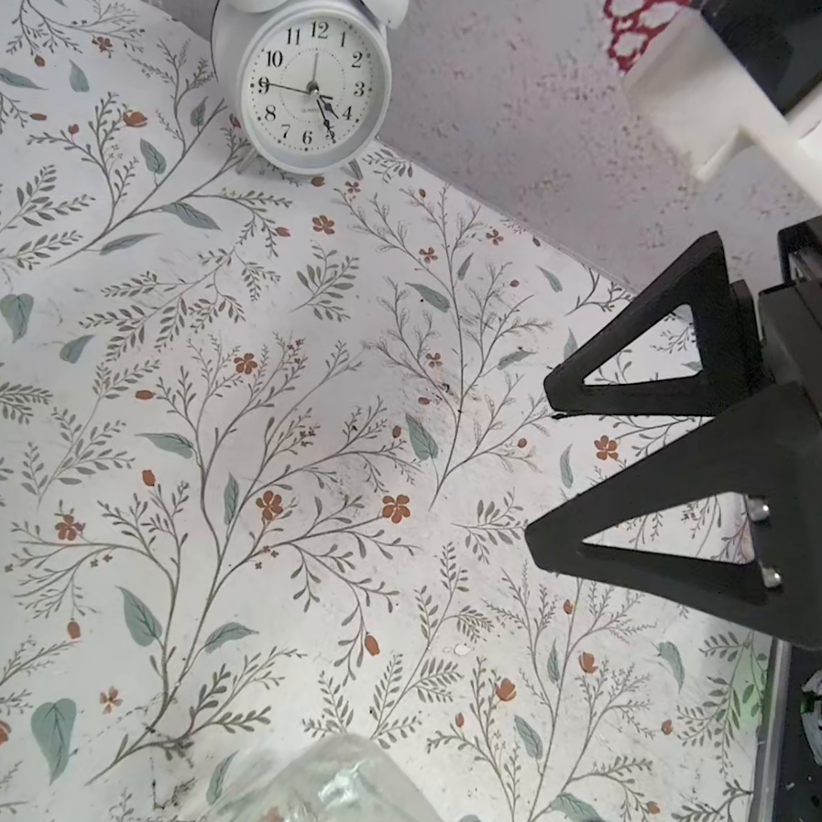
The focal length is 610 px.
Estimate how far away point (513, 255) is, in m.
0.46
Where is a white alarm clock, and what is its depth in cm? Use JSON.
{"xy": [305, 16], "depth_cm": 35.5}
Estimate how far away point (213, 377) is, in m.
0.36
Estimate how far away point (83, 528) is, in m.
0.32
